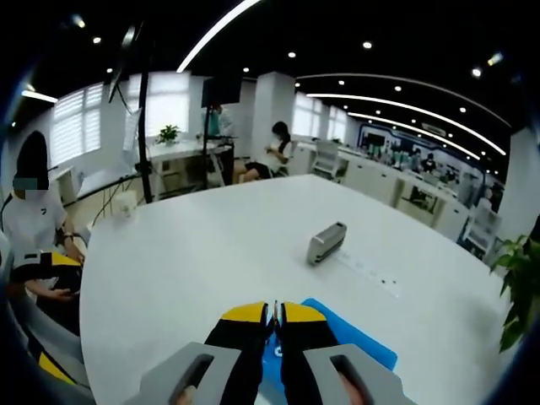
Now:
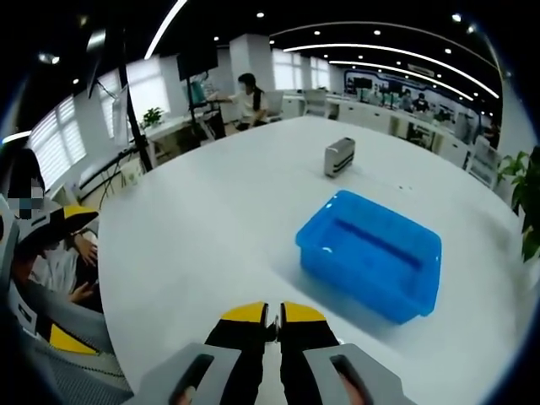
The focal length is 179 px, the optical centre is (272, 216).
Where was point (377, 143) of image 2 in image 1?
[375, 218]
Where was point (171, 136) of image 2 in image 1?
[181, 160]
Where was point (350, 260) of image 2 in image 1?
hidden
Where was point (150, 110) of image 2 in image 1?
[168, 127]
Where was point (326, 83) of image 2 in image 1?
[341, 135]
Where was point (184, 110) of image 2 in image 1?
[199, 136]
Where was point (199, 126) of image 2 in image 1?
[209, 157]
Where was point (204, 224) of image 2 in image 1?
[179, 291]
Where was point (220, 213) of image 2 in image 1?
[195, 284]
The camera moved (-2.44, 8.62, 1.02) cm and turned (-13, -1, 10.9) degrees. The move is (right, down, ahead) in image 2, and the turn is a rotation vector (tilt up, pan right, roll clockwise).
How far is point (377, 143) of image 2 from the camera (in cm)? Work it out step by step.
In image 1: (375, 218)
Lens distortion: too large to triangulate
Estimated depth ~ 57.6 cm
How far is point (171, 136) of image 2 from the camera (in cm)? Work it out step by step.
In image 1: (181, 160)
Lens distortion: too large to triangulate
Estimated depth ~ 212.6 cm
